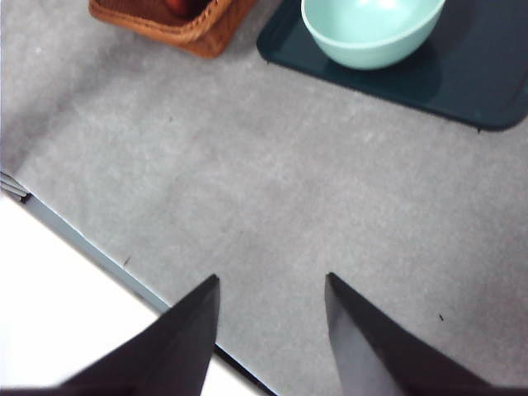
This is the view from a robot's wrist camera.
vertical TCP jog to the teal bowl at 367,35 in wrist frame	Up 8.8 cm
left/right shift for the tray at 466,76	Right 16.6 cm
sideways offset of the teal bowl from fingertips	Right 9.5 cm
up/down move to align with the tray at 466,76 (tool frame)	Up 5.3 cm
